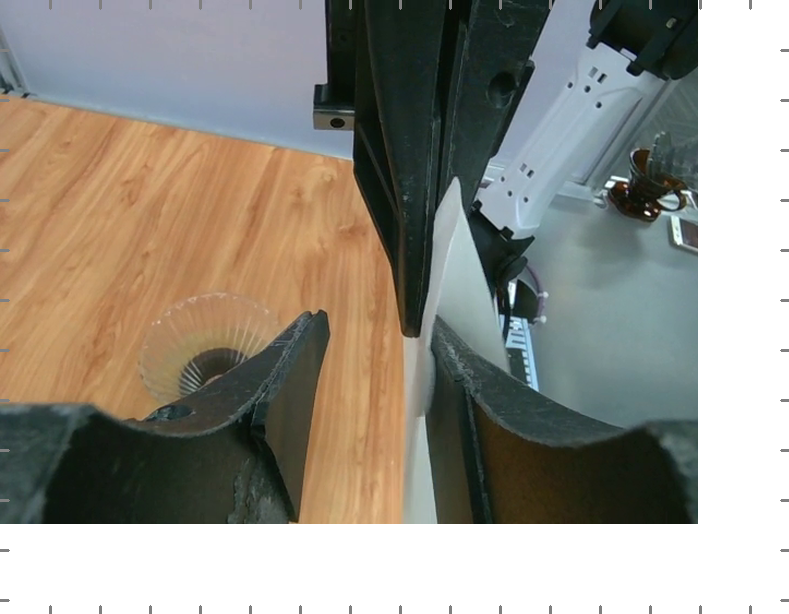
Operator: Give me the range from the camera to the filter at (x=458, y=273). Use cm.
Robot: 14.5
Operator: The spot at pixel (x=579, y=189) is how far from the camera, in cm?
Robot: 81.8
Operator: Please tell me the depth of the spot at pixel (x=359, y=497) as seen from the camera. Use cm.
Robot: 45.7
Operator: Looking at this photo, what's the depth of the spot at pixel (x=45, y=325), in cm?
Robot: 53.0
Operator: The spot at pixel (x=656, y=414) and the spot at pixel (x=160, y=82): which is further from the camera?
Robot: spot at pixel (x=160, y=82)
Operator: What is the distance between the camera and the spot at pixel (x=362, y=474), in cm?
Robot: 47.2
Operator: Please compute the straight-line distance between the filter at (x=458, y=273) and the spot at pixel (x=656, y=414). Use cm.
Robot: 56.6
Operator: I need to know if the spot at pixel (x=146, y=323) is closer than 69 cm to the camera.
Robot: yes
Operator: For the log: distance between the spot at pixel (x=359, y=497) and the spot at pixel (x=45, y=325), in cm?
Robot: 38.5
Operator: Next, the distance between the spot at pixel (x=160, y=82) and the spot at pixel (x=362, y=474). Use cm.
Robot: 69.3
